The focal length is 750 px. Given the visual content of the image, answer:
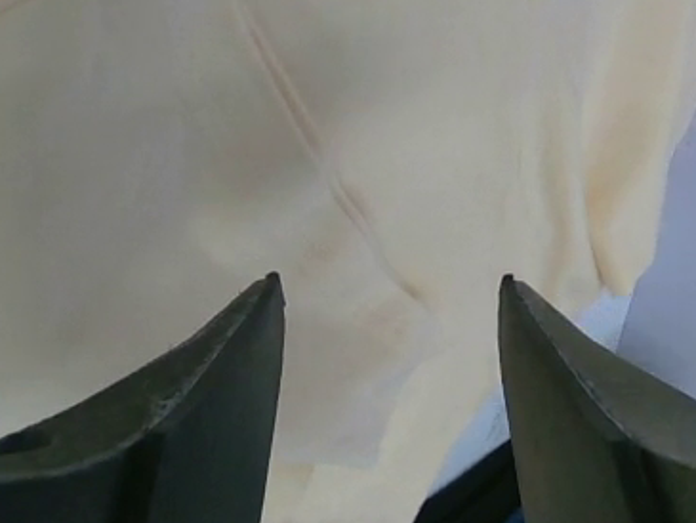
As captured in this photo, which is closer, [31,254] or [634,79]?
[31,254]

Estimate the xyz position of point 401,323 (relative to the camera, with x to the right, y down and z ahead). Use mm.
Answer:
(20, 23, 280)

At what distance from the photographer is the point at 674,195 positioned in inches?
15.36

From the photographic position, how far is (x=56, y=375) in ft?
0.613

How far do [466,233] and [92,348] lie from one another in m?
0.143

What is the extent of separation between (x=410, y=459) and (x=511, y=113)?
16.5 cm

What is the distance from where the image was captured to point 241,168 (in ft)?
0.620

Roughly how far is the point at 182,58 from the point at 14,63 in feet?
0.113

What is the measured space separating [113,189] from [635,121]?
22.9cm

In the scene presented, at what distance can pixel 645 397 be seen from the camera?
0.086 m

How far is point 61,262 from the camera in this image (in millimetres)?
170

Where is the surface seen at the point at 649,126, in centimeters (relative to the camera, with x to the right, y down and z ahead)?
(12.9, -5.7, 30.6)

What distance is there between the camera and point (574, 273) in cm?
31.8

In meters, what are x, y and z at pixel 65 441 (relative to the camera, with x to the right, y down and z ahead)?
(-0.027, 0.017, 0.075)

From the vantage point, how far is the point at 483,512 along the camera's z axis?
15.30 inches

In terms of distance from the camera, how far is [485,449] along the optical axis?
400mm

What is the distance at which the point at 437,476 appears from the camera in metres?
0.376

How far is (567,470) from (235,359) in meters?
0.045

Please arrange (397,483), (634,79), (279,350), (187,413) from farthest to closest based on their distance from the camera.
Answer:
(397,483), (634,79), (279,350), (187,413)

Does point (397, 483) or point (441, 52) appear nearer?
point (441, 52)

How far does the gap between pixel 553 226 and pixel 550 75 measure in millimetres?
71

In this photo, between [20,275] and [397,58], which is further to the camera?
[397,58]

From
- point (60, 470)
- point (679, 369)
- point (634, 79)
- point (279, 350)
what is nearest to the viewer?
point (60, 470)
